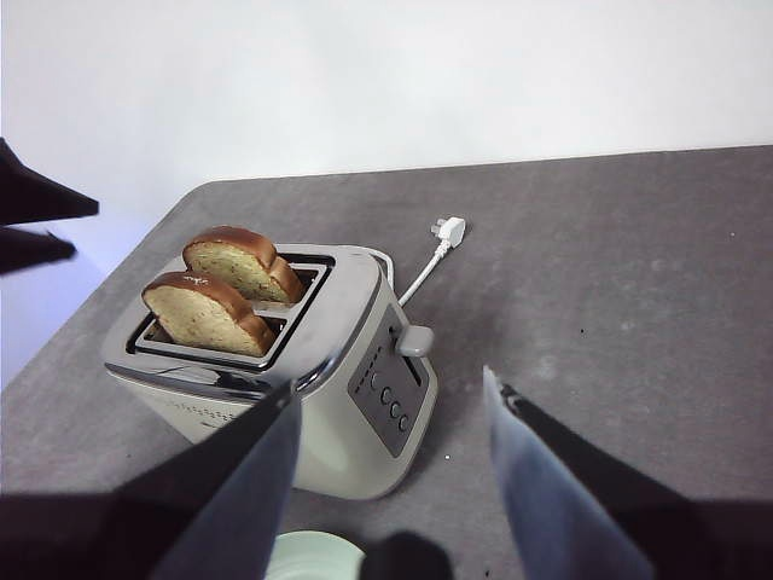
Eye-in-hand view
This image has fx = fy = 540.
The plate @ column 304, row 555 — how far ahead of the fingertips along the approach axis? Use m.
0.239
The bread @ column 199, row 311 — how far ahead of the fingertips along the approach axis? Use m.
0.278
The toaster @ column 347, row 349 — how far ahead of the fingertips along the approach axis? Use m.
0.232
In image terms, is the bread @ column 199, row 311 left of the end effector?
Yes.
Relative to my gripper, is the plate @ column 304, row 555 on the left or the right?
left
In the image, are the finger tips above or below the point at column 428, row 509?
Above.
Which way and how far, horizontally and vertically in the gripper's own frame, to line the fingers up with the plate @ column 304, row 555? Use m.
0.077 to the left, then 0.311 down
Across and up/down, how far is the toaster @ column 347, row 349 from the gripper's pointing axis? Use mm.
34 to the left, then 110 down
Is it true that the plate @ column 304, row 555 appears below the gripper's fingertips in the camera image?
Yes.
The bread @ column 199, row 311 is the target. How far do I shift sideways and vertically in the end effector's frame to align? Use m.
0.153 to the left, then 0.099 down
